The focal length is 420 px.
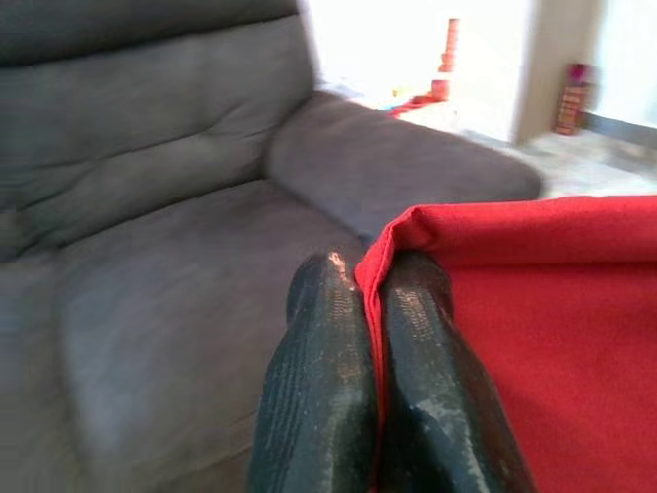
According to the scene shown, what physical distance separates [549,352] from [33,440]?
1.892 feet

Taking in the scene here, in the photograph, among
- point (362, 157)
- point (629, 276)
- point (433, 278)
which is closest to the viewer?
point (433, 278)

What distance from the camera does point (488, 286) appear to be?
0.334 ft

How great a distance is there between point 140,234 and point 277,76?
449mm

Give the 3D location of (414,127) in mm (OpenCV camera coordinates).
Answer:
(163, -226, 812)

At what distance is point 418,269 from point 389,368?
0.023 meters

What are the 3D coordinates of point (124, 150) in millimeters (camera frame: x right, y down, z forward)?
(-409, -186, 827)

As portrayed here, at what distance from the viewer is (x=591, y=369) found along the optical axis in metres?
0.101

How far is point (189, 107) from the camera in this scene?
0.856m

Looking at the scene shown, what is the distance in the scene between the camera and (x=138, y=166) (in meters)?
0.835

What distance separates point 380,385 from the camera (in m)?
0.061

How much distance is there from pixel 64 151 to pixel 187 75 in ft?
0.916

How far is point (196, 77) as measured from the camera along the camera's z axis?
2.798 feet

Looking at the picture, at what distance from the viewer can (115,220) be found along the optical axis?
2.752 ft

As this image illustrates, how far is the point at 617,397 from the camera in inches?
3.86

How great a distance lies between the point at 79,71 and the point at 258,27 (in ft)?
1.200

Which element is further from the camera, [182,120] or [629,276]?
[182,120]

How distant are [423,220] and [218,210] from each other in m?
0.776

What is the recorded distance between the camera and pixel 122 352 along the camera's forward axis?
54.8 cm

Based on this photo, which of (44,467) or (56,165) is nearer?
(44,467)

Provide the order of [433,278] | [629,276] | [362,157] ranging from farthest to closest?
[362,157]
[629,276]
[433,278]

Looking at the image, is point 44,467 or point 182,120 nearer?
point 44,467

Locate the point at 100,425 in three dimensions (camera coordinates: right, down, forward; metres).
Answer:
(-0.274, 0.216, 0.493)
